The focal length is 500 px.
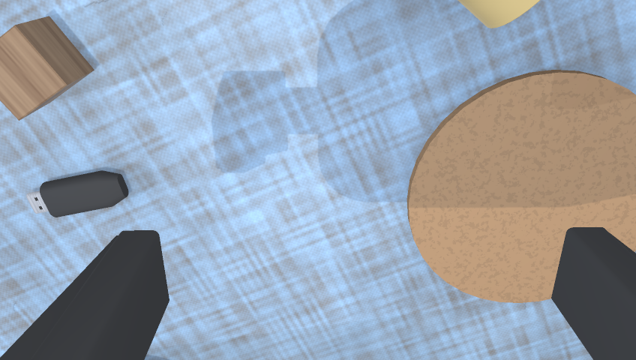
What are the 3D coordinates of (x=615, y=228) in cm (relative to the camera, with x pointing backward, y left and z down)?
(-18.4, -11.0, 1.8)

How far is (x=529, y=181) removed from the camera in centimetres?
17.6

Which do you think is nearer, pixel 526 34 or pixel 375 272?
pixel 526 34

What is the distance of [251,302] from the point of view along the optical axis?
0.20 meters

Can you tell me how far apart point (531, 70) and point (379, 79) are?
5.0cm

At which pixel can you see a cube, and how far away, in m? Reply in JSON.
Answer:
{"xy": [37, 66], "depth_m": 0.143}

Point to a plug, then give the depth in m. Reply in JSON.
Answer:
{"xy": [79, 193], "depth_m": 0.175}

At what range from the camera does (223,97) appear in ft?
0.55

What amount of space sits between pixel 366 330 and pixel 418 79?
108 millimetres

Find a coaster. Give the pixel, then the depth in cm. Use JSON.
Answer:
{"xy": [524, 181], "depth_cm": 17.6}

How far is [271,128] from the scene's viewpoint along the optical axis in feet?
0.56

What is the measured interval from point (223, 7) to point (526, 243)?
0.14 meters

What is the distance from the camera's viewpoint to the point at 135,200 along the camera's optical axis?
0.18 metres

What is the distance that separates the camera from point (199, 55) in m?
0.16

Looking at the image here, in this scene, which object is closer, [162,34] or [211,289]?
[162,34]

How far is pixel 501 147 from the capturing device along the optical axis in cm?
17.0

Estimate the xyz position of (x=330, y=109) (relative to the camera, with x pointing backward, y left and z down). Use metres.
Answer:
(-0.169, -0.004, -0.024)

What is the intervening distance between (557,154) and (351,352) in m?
0.12

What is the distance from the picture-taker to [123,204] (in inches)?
7.28
